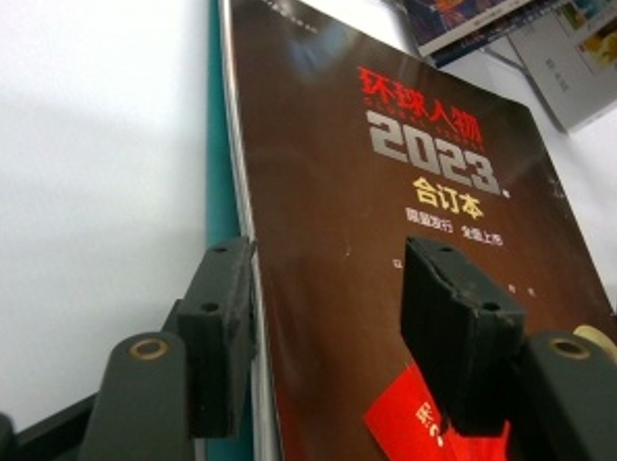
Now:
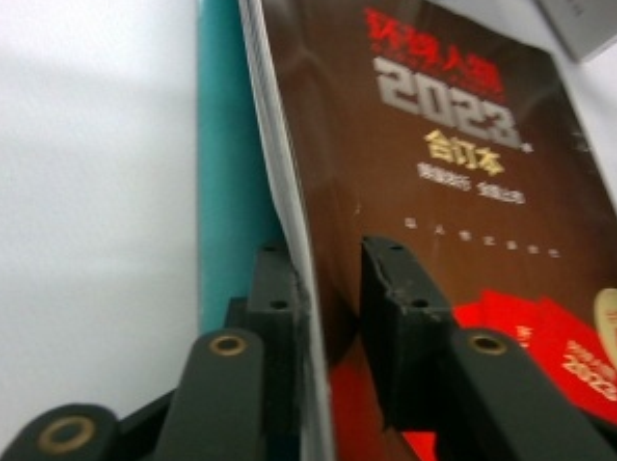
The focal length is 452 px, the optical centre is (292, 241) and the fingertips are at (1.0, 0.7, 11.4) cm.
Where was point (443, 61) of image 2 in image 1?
[428, 113]
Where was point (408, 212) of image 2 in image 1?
[395, 254]
